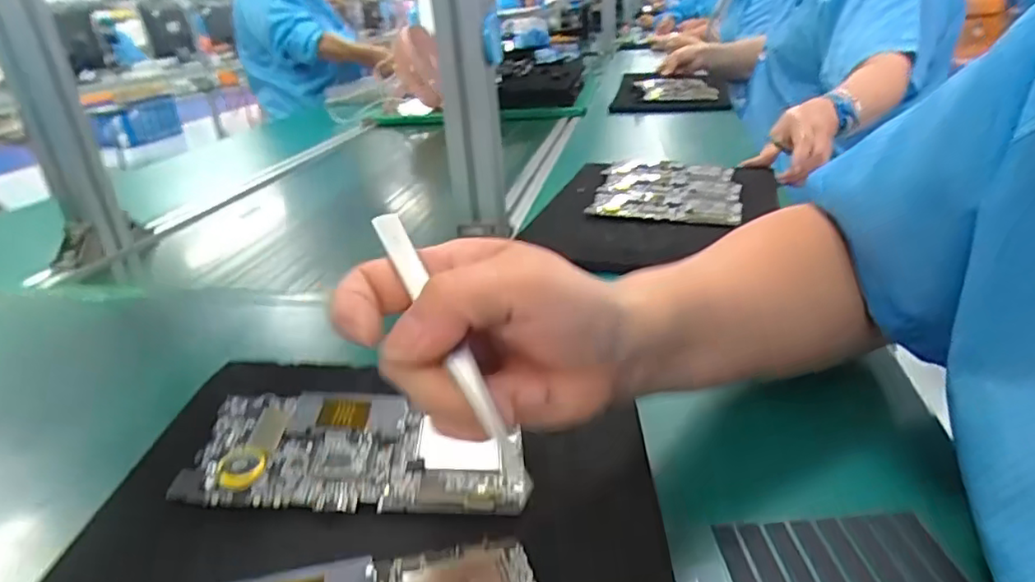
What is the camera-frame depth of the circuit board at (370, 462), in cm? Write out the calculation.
Opposite edges: (170, 482), (532, 487)
True span across the view: about 17.7 cm
Apparent span = sqrt((532 - 170)^2 + (487 - 482)^2) = 362 px
Focal length: about 610 px
Distance from the camera = focal length * true span / apparent span = 610 * 17.7 / 362 = 29.8 cm
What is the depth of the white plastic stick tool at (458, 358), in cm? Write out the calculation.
Opposite edges: (382, 215), (500, 437)
True span across the view: about 9.4 cm
Apparent span = sqrt((500 - 382)^2 + (437 - 215)^2) = 251 px
Distance from the camera = focal length * true span / apparent span = 610 * 9.4 / 251 = 22.8 cm
